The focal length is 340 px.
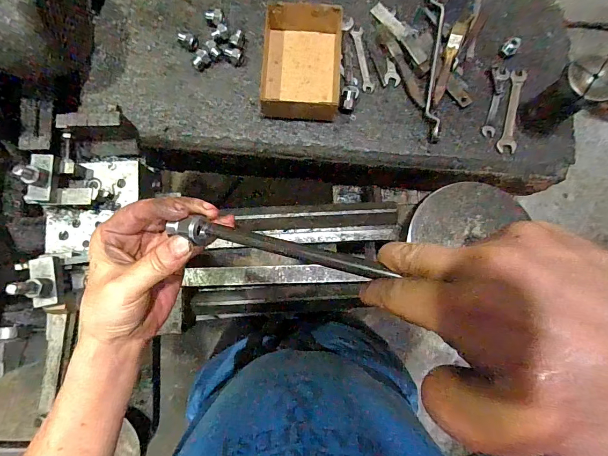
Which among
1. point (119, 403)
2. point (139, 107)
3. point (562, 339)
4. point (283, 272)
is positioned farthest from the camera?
point (139, 107)

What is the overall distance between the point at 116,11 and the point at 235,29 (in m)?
0.207

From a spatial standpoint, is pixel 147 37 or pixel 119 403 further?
pixel 147 37

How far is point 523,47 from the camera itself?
57.1 centimetres

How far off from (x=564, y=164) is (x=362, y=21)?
393 millimetres

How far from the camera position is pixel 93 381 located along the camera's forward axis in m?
0.250

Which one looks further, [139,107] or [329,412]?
[139,107]

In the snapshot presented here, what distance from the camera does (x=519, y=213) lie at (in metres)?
0.520

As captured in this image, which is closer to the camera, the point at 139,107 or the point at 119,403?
the point at 119,403

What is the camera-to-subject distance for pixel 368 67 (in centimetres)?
55.8

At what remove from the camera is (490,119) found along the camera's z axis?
552 millimetres

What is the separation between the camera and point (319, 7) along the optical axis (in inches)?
20.46

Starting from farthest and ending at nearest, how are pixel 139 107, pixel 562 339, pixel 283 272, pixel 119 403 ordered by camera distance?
1. pixel 139 107
2. pixel 283 272
3. pixel 119 403
4. pixel 562 339

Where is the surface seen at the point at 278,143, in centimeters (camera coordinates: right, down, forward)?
(-4.1, -13.3, 53.7)

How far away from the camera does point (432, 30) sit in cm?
56.4

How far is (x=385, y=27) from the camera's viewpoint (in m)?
0.567

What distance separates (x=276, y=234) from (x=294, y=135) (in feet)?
0.519

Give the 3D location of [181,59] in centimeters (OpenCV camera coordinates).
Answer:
(-20.0, -27.4, 55.0)

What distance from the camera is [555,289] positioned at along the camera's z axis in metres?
0.116

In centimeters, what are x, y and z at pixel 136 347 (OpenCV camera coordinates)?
(-13.0, 9.2, 26.1)

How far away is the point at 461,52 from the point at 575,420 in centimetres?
59.4

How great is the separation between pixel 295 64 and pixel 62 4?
1.143ft

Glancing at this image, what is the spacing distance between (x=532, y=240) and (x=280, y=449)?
228 millimetres
